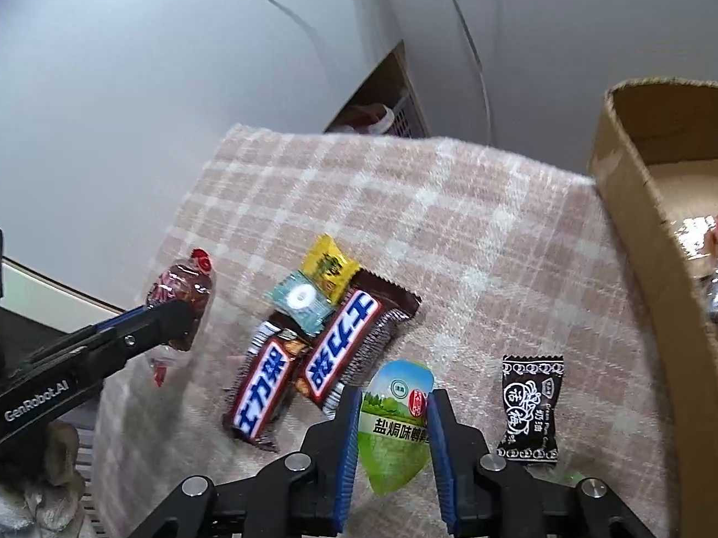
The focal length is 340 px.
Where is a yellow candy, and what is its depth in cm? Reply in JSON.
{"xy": [326, 266], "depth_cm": 18.9}
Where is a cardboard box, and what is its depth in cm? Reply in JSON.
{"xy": [652, 167], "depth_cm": 14.6}
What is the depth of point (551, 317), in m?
0.151
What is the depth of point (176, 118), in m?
0.255
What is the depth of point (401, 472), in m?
0.110
